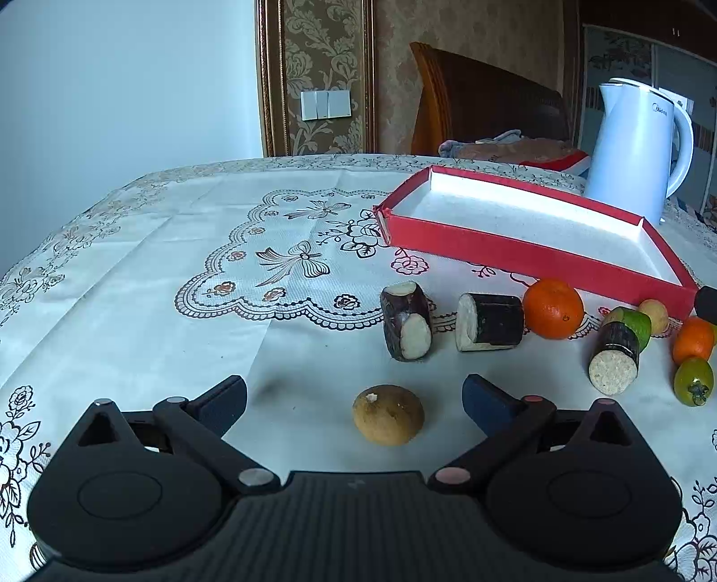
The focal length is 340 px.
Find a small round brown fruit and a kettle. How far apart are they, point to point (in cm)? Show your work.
Small round brown fruit: at (389, 417), depth ≈ 13.6 cm
Kettle: at (628, 176), depth ≈ 35.1 cm
Offset across the image ≈ 45.5 cm
Depth offset = 35.1 − 13.6 = 21.5 cm
Straight-line distance = √(offset across the image² + depth offset²) = √(45.5² + 21.5²) = 50.3 cm
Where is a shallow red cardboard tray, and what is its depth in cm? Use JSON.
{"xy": [509, 253], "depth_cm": 25.3}
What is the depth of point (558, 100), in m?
1.908
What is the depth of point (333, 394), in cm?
16.9
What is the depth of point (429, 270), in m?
0.268
